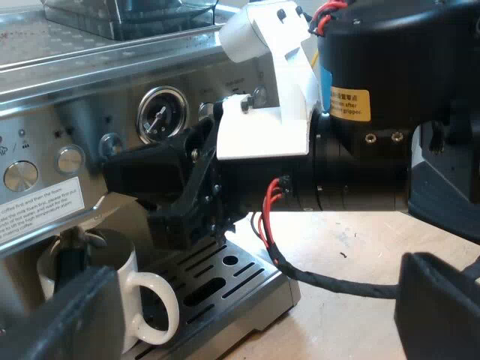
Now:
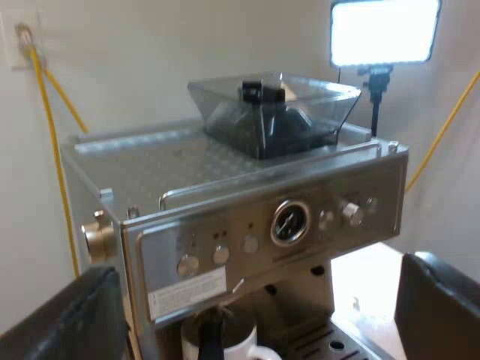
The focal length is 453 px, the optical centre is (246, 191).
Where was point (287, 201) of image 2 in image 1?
[156, 88]
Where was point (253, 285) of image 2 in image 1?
[121, 199]
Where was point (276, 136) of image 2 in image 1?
[135, 11]
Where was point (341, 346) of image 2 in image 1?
[235, 260]
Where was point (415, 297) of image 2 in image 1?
on the gripper
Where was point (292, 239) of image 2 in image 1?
[168, 138]
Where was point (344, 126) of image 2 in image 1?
[220, 8]
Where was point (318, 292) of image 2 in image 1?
hidden
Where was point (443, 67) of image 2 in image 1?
out of view
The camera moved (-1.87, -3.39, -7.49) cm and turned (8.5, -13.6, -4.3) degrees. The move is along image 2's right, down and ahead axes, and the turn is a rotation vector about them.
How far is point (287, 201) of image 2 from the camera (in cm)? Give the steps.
Same point in image 1: (156, 88)
Lens distortion: small
Without the rotation = (156, 88) rotated by (-8.5, 13.6, 4.3) degrees = (271, 156)
Shift in y = 156 - 201 = -45 px
Pixels from centre = 156 - 191 = -35 px
Depth = (focal length · move down - pixels from centre · move ahead) / shift = (453 · (-3.39) - (-35) · (-7.49)) / (-45) = (-1535.67 - 262.15) / (-45) = -1797.82 / (-45) = 40.0 cm
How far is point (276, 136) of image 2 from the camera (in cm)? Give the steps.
Same point in image 1: (135, 11)
Lens distortion: small
Without the rotation = (135, 11) rotated by (-8.5, 13.6, 4.3) degrees = (258, 85)
Shift in y = 85 - 136 = -51 px
Pixels from centre = 85 - 191 = -106 px
Depth = (focal length · move down - pixels from centre · move ahead) / shift = (453 · (-3.39) - (-106) · (-7.49)) / (-51) = (-1535.67 - 793.94) / (-51) = -2329.61 / (-51) = 45.7 cm
